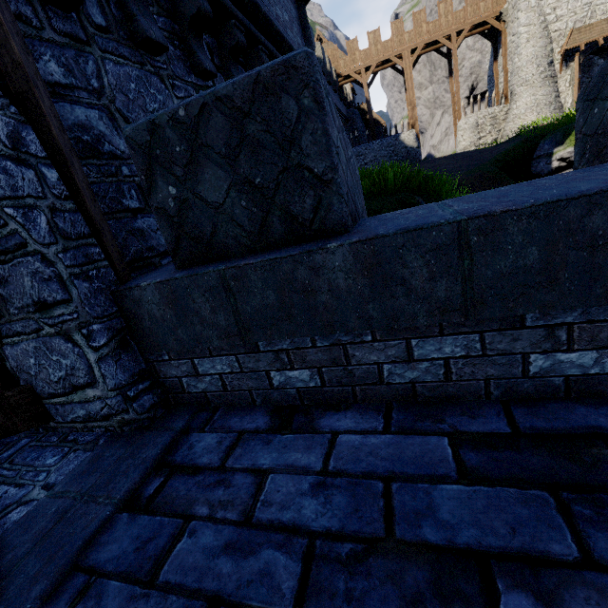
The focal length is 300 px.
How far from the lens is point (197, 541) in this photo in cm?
138

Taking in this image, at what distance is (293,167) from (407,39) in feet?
118

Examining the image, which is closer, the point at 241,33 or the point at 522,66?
the point at 241,33

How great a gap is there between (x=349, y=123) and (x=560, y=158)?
28.9 metres

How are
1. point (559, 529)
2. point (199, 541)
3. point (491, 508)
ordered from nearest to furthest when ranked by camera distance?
point (559, 529) < point (491, 508) < point (199, 541)

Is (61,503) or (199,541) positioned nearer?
(199,541)

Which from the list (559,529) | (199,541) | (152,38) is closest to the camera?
(559,529)

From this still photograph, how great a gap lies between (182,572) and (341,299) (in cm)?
143

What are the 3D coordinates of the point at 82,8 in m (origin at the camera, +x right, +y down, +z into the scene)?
(-1.84, -2.45, 2.52)

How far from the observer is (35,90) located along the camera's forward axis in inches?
74.7

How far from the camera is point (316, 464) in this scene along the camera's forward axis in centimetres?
161

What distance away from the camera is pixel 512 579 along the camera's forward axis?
1008mm

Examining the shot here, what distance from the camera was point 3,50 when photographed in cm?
181

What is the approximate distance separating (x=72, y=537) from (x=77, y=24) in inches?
143

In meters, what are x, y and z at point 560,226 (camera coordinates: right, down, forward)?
(1.13, -0.34, 1.33)

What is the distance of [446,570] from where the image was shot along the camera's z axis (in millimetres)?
1080

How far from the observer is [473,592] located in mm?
1008

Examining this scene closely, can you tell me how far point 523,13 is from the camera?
75.4 feet

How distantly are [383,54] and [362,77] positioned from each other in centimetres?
245

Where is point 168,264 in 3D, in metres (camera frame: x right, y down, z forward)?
(-1.29, -0.37, 2.89)

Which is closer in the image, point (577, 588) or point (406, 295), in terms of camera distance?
point (577, 588)

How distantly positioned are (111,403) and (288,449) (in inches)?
54.2

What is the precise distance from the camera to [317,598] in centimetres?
109
